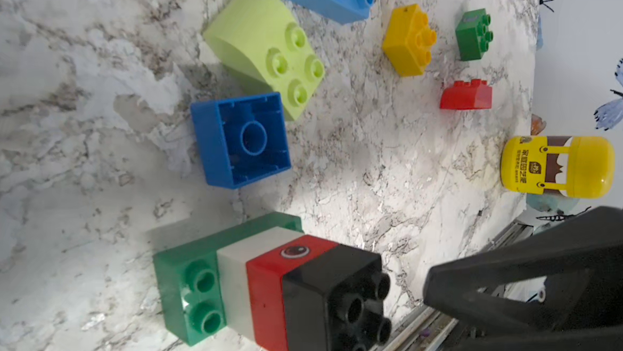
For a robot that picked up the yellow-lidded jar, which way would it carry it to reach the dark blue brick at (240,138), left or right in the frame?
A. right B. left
B.

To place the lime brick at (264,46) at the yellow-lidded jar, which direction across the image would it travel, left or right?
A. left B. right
B.

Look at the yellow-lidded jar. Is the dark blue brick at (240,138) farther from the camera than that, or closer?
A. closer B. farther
A.

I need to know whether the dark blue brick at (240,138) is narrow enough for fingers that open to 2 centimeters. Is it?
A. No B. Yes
A.

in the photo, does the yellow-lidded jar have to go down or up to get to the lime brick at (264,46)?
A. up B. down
A.

